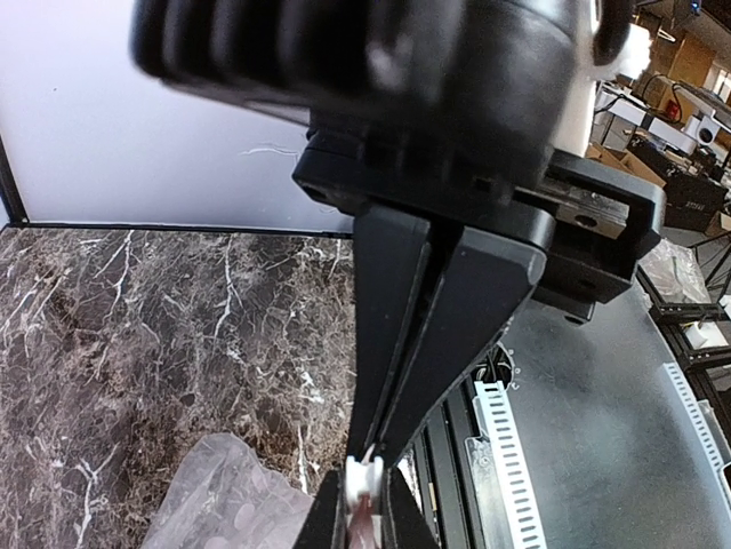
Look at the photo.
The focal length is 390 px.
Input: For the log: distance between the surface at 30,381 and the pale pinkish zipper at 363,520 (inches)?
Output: 19.0 inches
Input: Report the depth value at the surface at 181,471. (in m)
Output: 0.323 metres
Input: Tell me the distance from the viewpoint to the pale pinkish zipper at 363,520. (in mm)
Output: 80 millimetres
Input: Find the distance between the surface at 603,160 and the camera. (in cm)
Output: 263.4 centimetres
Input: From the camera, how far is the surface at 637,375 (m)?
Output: 0.479 metres
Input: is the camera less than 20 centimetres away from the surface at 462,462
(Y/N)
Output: N
